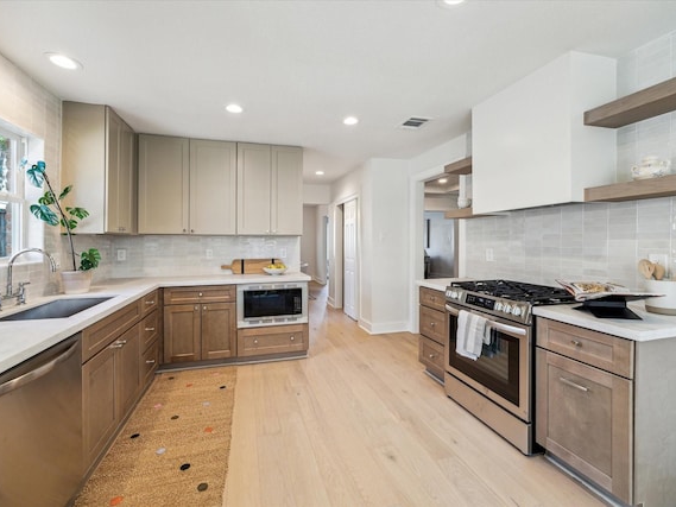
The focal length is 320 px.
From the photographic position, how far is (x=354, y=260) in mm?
5359

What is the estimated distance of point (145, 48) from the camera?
188cm

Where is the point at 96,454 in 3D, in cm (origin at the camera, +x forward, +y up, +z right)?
(174, -113, -136)

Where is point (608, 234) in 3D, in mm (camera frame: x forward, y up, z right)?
(2151, 124, 1762)

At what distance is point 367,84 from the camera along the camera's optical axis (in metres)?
2.38

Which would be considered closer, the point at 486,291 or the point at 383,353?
the point at 486,291

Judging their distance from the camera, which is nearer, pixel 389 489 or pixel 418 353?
pixel 389 489

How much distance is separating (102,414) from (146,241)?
2.25 meters

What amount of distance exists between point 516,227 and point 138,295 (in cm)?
318

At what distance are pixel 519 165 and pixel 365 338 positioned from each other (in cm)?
276

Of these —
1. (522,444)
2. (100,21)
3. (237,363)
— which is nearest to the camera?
(100,21)

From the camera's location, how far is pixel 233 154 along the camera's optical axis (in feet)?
11.9

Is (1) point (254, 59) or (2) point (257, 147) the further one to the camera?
(2) point (257, 147)

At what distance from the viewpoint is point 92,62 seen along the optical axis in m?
2.02

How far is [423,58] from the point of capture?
206 cm

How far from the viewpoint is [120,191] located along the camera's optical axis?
9.66 ft

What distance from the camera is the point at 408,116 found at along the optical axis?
300 cm

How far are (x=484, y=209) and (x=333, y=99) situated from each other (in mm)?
1550

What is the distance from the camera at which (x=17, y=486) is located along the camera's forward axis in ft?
3.62

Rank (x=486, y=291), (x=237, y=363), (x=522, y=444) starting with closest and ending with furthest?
(x=522, y=444), (x=486, y=291), (x=237, y=363)

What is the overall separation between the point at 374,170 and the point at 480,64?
7.79 ft

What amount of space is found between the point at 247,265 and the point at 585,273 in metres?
3.24

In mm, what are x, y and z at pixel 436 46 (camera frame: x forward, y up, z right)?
(1931, 1238, 586)
